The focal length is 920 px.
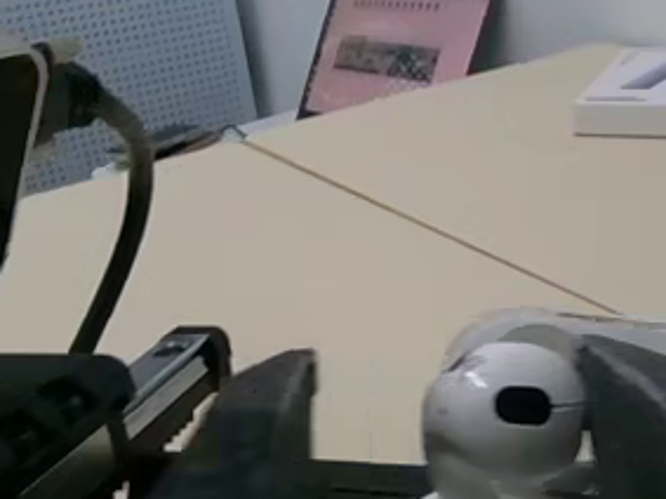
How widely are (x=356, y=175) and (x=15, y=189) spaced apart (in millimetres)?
524

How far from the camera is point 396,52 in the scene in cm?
106.9

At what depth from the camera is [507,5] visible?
989 millimetres

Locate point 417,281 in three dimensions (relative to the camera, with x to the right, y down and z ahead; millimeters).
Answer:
(44, 17, 483)

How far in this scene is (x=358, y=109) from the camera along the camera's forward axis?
0.780 metres

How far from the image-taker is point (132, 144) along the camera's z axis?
6.75 inches

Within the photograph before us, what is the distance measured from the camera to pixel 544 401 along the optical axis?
93 millimetres

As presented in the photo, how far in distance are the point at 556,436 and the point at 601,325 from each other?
0.58 inches

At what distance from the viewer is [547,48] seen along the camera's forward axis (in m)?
0.955

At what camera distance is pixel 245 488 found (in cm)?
7.0

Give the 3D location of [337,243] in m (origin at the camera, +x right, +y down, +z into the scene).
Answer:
(0.002, -0.003, 0.542)

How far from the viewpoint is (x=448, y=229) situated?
0.543 m

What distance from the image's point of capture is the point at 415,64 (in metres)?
1.047

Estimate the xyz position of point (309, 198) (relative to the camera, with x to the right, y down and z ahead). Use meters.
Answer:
(-0.016, -0.033, 0.616)
